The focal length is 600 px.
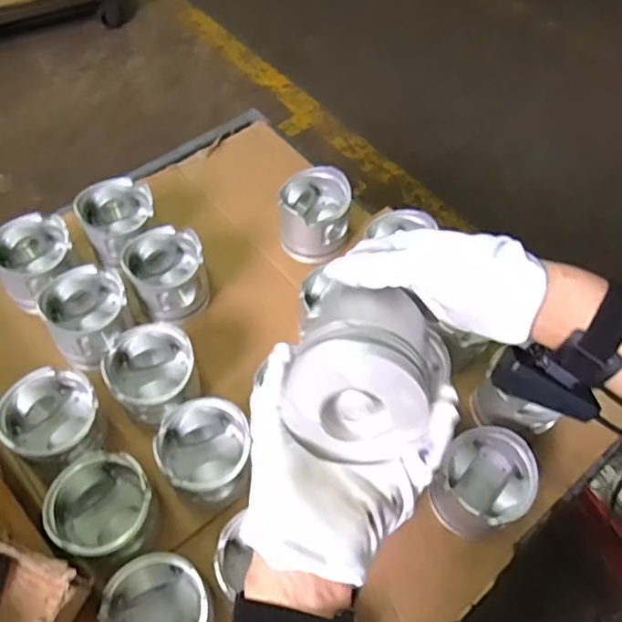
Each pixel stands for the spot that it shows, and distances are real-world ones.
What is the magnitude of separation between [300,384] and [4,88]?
2123mm

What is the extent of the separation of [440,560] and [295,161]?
580mm

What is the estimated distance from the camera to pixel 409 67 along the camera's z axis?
7.486ft

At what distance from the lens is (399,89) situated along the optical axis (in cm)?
232.9

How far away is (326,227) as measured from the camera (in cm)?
75.5

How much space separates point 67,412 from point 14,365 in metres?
0.13

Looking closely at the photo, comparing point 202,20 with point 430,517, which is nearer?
point 430,517

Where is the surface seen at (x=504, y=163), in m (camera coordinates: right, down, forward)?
(0.697, -0.529, 2.154)

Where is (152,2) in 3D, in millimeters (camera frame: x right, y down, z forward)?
(-590, -1152, 2236)

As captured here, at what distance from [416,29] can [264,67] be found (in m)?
0.61

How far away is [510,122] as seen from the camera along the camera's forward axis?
6.761 feet

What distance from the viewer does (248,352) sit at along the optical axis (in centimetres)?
73.6

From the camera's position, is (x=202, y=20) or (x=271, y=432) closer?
(x=271, y=432)

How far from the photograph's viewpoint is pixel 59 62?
210.3cm

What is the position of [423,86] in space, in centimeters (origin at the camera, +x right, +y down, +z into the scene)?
(42.7, -85.3, 227.4)

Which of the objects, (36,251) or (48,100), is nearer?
(36,251)

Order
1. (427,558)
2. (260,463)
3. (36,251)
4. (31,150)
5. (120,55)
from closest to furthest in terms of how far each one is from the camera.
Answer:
(260,463) < (427,558) < (36,251) < (31,150) < (120,55)

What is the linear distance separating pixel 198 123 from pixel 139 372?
1.53 meters

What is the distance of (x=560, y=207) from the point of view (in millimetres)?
2083

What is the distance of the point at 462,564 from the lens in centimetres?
62.6

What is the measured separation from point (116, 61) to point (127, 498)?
193.6 cm

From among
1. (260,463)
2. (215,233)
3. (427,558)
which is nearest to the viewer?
(260,463)

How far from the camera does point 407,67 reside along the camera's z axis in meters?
2.29
